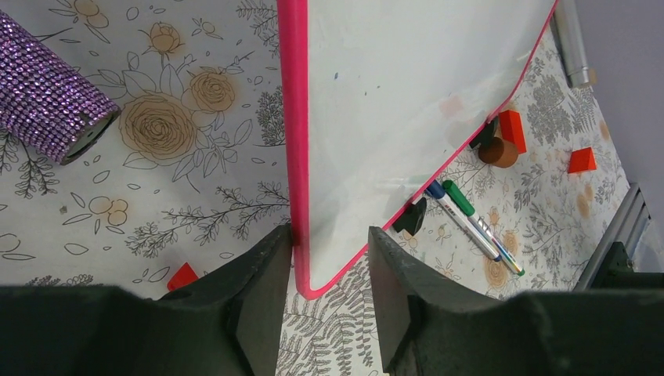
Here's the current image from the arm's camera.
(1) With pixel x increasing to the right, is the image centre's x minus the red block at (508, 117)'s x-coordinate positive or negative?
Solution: Negative
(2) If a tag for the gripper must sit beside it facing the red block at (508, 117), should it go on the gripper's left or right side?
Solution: Right
